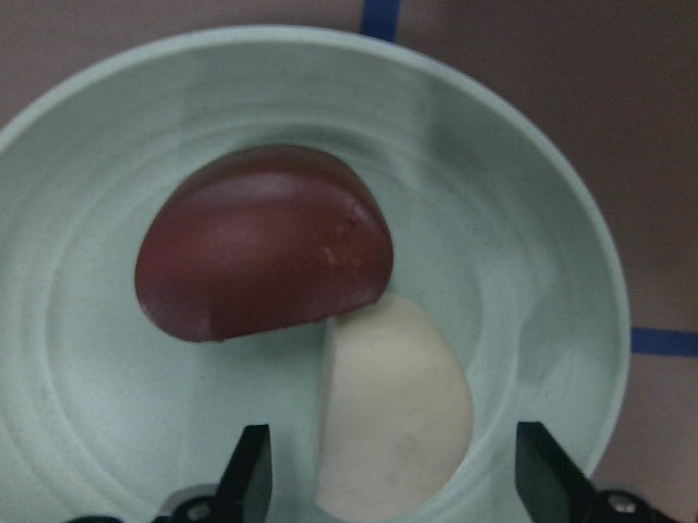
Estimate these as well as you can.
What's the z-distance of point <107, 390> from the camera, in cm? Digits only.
16.3
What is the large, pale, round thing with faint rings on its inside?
It is a shallow dish or plate.
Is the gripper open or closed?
The gripper is open, with a wide gap between its fingers.
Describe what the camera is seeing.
A pale, round dish sits on a brownish surface marked with blue strips. In it are two rounded pieces with a flat cut side, one dark red and shiny and the other cream-coloured. Black gripper fingers reach in from the bottom of the view.
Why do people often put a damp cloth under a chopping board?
It keeps the board from sliding around while they cut.
